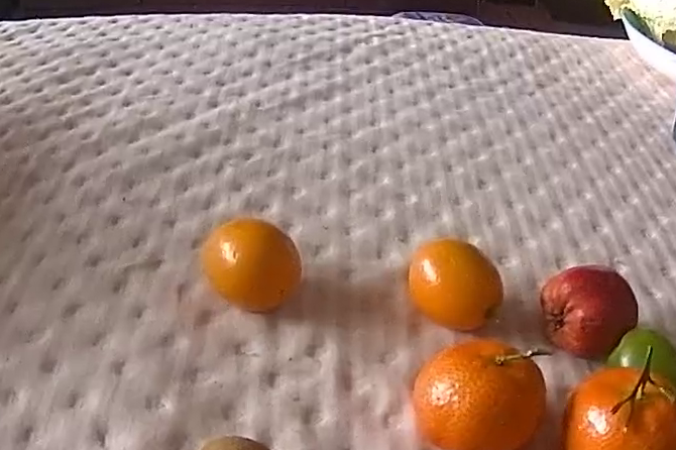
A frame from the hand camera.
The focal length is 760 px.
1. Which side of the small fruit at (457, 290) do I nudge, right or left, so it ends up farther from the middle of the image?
left
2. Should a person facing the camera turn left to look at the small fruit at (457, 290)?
yes
